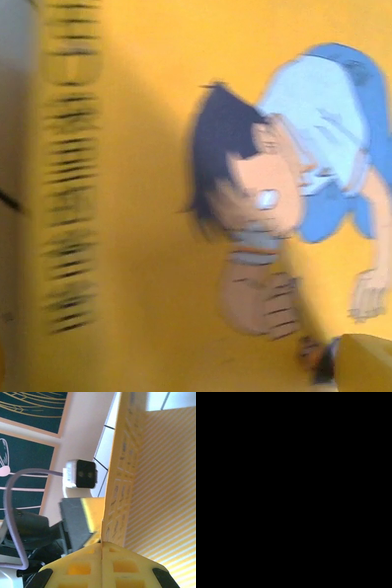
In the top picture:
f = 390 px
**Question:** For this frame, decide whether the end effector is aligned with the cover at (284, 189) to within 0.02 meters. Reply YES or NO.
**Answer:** NO

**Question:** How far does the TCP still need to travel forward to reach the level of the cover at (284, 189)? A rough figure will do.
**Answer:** 0.02 meters

